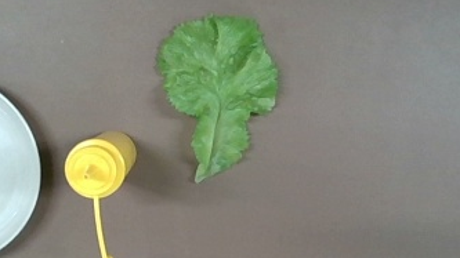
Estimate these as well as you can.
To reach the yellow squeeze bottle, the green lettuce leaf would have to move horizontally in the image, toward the left.
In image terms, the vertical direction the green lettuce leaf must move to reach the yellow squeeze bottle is down.
